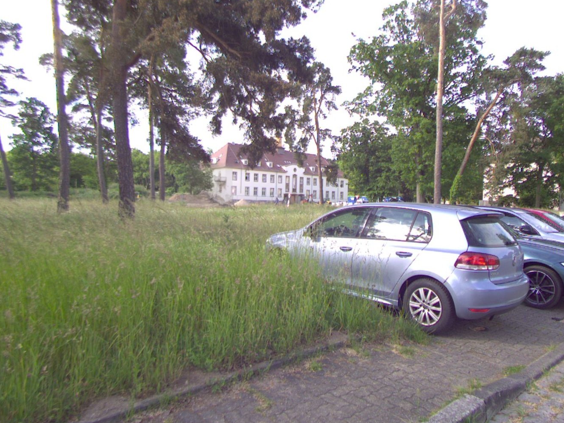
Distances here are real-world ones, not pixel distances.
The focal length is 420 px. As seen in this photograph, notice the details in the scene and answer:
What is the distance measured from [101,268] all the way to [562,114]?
220ft

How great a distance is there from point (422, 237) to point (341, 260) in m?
1.09

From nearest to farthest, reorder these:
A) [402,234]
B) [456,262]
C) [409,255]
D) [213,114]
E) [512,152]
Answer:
[456,262], [409,255], [402,234], [213,114], [512,152]

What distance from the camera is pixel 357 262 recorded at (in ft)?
17.3

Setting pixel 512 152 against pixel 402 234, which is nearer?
pixel 402 234

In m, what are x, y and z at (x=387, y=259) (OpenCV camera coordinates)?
(1.33, 0.58, 5.26)

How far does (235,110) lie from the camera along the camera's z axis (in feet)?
35.4

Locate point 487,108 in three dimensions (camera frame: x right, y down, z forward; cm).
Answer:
(2460, -1182, 4943)

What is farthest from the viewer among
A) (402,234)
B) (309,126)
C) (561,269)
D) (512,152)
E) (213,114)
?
(309,126)

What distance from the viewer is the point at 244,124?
11.1m

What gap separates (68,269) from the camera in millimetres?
3775

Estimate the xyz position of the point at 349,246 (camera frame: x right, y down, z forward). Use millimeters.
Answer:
(852, 420, 5344)

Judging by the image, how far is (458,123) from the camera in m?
52.9

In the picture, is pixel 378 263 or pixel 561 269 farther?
pixel 561 269

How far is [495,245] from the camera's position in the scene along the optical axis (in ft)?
15.5

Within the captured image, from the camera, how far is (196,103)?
7.56m

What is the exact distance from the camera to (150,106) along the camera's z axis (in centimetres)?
1243

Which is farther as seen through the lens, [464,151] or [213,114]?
[464,151]

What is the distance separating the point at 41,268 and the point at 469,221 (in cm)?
431

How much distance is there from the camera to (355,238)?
568 centimetres

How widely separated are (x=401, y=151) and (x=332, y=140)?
12.6m

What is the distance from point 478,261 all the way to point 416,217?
97 cm

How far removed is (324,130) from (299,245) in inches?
2369
